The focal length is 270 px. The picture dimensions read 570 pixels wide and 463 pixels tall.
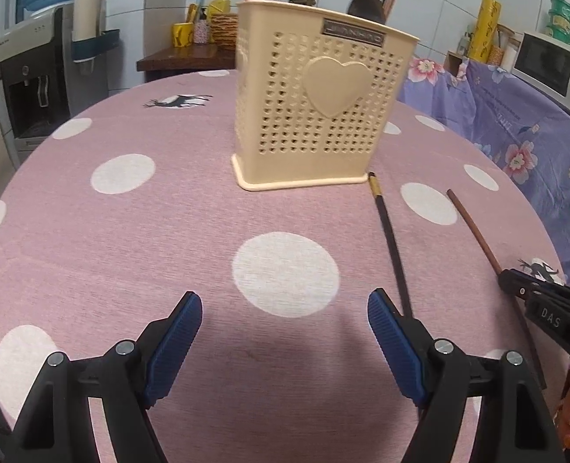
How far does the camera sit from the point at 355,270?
0.610 ft

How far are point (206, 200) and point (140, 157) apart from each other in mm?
109

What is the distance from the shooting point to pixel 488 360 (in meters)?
0.06

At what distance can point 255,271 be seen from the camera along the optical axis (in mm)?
174

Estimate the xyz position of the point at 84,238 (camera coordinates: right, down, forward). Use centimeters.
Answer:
(-15.6, 0.7, 16.7)

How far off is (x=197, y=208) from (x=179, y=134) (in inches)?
5.54

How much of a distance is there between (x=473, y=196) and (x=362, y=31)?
26.4cm

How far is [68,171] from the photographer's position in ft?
0.72

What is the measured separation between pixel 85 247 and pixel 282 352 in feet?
0.52

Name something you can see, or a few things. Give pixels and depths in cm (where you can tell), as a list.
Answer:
- brown wooden chopstick (476,231): 23.7 cm
- cream perforated utensil holder (318,104): 18.6 cm
- pink dotted tablecloth (108,243): 16.9 cm
- microwave (556,64)
- water dispenser (34,73)
- black chopstick (392,243): 20.6 cm

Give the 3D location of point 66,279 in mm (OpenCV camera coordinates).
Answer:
(-153, 36, 140)

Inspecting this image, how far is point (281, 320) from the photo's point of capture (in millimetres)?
153

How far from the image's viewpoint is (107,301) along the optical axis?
0.455 feet

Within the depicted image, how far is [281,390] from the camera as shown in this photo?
0.12 m

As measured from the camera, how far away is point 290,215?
0.710 ft

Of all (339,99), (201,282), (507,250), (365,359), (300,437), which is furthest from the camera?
(507,250)

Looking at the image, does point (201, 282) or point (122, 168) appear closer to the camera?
point (201, 282)

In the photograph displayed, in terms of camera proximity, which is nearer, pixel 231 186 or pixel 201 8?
pixel 231 186
